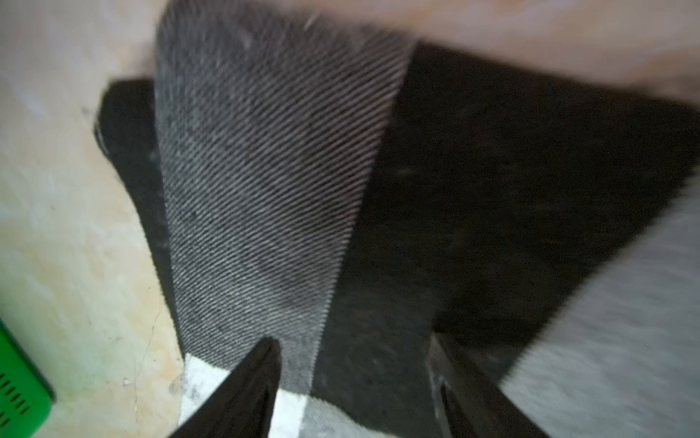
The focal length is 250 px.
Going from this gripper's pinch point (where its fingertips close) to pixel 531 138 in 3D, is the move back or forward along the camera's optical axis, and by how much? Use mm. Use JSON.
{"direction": "back", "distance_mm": 22}

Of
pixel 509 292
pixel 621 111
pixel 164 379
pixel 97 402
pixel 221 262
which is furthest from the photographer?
pixel 97 402

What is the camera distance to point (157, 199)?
4.36 inches

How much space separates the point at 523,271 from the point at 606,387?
57 millimetres

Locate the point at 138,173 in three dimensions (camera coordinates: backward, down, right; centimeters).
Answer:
(-10.9, -1.8, -9.3)

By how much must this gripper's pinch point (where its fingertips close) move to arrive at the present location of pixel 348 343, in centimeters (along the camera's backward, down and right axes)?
(-1.9, 0.4, 0.0)

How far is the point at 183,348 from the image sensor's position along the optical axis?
14.4 cm

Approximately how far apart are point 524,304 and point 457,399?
41 millimetres

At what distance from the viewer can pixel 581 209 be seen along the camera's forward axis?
2.99 inches

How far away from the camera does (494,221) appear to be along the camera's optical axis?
83 mm

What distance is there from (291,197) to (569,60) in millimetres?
102

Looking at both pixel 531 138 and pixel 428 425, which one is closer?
pixel 531 138

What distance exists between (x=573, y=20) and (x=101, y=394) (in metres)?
0.377

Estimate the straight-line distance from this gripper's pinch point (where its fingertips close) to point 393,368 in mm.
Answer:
30

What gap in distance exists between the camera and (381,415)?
0.125m

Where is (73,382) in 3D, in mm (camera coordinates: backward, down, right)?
(-220, 138, -247)

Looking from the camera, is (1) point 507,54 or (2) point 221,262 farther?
(2) point 221,262

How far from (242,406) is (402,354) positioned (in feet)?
0.225

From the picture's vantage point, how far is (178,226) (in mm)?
113

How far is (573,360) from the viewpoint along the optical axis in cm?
9.2

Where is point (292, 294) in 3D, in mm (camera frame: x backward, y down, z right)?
(-112, 33, -25)

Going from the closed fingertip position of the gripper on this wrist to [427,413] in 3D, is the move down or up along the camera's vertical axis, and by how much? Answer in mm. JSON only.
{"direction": "down", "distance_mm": 36}

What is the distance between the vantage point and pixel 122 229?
0.472 ft

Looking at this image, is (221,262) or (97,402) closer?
(221,262)

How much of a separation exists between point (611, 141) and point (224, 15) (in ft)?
0.399

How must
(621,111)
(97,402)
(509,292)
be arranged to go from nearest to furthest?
1. (621,111)
2. (509,292)
3. (97,402)

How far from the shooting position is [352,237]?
96 mm
